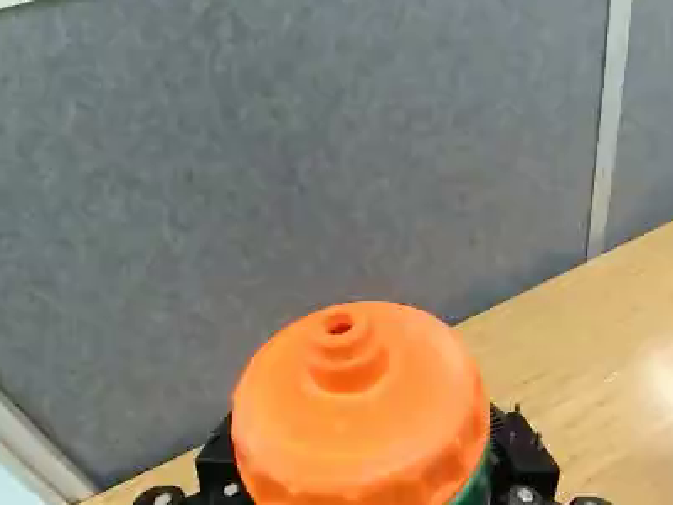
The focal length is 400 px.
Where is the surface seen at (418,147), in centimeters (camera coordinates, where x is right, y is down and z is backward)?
(10.1, -12.8, -51.1)

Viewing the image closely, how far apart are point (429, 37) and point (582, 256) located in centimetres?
46.5

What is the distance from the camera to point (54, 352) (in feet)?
1.406

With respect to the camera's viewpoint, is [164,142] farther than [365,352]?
Yes

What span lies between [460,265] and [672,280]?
1.050 feet

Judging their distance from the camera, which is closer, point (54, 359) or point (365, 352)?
point (365, 352)

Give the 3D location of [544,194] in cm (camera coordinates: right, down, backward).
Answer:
(32.0, -9.0, -60.9)

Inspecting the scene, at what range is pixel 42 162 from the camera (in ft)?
1.261

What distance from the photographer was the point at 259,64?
42.5 cm

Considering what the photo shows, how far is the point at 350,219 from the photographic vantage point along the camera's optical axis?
0.507m

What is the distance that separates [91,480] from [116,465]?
0.032 metres

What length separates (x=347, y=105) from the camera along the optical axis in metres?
0.466

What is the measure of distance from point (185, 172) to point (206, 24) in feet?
0.423

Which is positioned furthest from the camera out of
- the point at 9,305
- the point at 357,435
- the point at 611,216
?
the point at 611,216

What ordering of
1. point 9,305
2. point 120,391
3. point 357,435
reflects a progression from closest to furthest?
point 357,435 < point 9,305 < point 120,391

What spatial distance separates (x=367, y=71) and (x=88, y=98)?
265mm

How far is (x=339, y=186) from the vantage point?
48.9cm

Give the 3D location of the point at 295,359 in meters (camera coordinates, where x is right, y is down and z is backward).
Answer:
(-0.011, 0.029, -0.106)

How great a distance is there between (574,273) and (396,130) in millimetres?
389

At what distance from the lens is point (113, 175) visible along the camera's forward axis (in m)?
0.406

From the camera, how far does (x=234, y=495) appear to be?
0.365 feet

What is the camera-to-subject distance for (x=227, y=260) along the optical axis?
46.7 centimetres

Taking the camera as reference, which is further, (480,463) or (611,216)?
(611,216)
